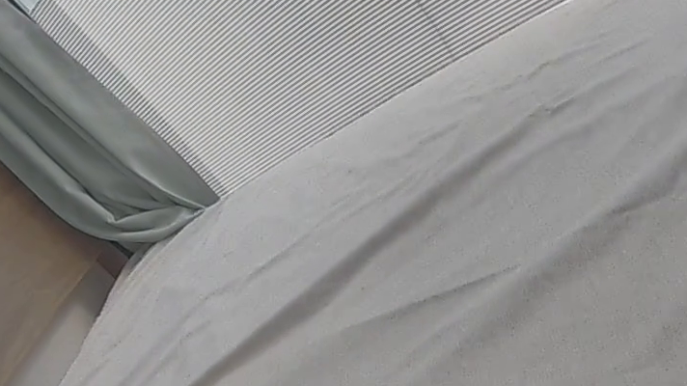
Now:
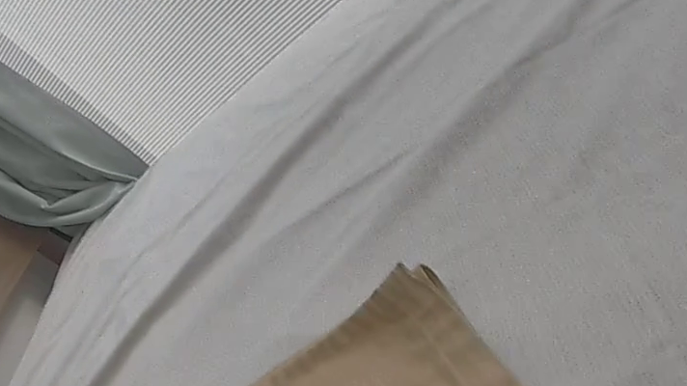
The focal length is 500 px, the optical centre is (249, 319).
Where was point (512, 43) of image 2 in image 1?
[612, 182]
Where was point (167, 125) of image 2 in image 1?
[242, 160]
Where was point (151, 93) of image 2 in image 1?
[232, 126]
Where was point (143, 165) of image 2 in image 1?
[213, 196]
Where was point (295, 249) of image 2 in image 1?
[376, 344]
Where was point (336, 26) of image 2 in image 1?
[428, 99]
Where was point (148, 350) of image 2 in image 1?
out of view
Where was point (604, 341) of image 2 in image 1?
out of view
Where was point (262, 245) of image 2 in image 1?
[342, 329]
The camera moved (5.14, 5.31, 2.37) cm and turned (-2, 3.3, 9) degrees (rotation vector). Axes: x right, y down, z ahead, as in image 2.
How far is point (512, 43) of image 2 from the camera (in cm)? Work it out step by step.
Match in image 1: (612, 182)
Lens distortion: too large to triangulate
Depth by eye ≈ 36.5 cm
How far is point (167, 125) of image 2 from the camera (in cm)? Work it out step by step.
Match in image 1: (242, 160)
Lens distortion: too large to triangulate
Depth by eye ≈ 125.8 cm
